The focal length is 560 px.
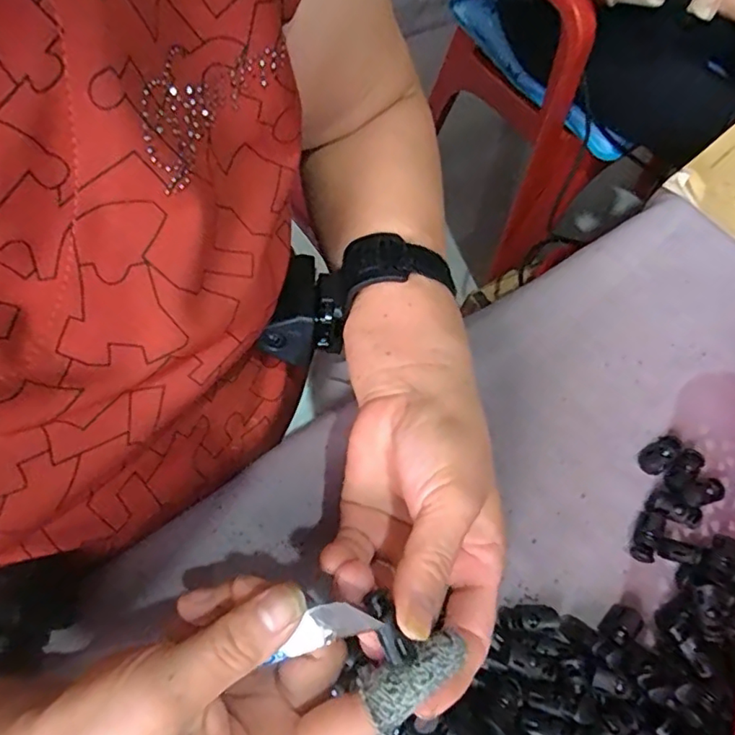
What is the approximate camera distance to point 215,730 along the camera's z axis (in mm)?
194

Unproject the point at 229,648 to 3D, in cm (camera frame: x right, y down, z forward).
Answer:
(-4.8, 9.8, 19.3)

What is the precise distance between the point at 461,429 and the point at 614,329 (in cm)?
18.2

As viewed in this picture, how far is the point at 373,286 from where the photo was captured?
28.9cm

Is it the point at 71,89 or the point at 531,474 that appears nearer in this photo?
the point at 71,89

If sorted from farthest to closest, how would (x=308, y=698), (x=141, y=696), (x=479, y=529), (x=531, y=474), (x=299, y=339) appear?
(x=531, y=474) → (x=299, y=339) → (x=479, y=529) → (x=308, y=698) → (x=141, y=696)

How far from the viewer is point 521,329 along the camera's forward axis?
1.171 feet

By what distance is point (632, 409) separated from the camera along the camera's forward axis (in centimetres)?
34.6

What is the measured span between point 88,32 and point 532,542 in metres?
0.30

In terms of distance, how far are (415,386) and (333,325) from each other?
2.71 inches

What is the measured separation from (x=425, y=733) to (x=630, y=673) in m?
0.10

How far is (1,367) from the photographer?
18.6 centimetres

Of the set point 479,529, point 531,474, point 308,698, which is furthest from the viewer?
point 531,474

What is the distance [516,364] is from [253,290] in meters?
0.19

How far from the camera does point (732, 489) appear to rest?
1.088 ft

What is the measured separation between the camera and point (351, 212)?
310mm

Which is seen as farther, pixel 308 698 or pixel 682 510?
pixel 682 510

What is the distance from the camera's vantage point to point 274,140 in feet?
0.72

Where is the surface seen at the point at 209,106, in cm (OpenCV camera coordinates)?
(-5.8, -9.5, 20.1)

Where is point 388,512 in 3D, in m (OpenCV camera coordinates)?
(0.010, 0.068, 0.262)

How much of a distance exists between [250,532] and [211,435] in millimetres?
57

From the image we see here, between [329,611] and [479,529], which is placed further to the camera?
[479,529]

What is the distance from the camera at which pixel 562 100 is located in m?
0.72
